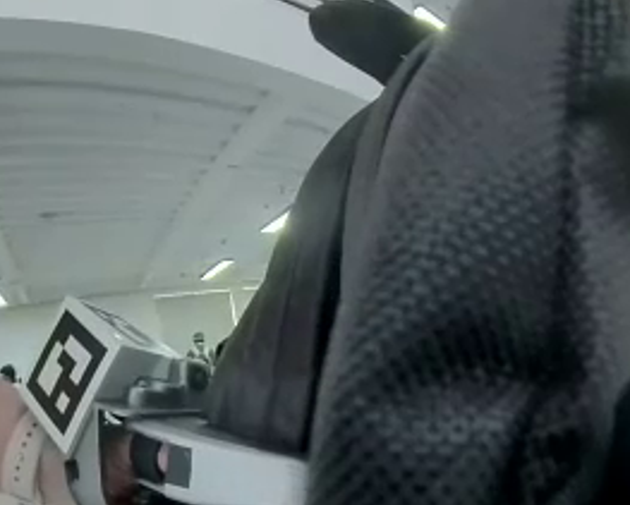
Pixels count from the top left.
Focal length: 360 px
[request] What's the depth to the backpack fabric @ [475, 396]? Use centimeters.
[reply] 6
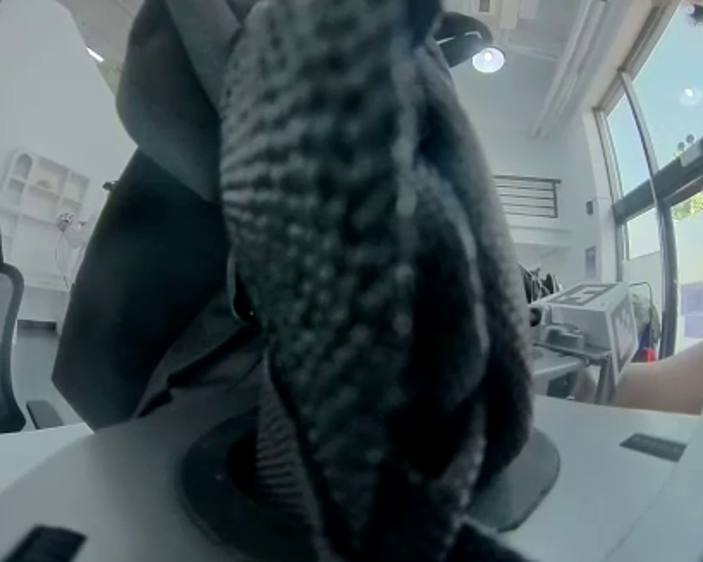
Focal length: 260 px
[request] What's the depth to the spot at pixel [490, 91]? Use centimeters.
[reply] 320
